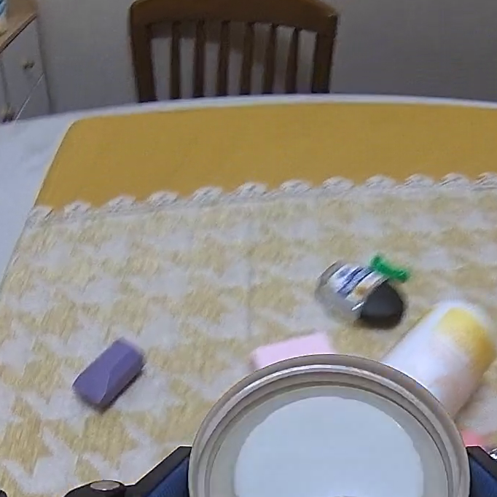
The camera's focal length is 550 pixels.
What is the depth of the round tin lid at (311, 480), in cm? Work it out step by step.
Physical span: about 7.0 cm
Opposite edges: (189, 480), (467, 480)
Span in pixels = 467 - 189 = 278 px
Depth = focal length * physical span / span in pixels = 550 * 7.0 / 278 = 13.8 cm
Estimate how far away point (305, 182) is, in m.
0.429
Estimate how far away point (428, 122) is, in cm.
54.0
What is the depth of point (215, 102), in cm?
53.8
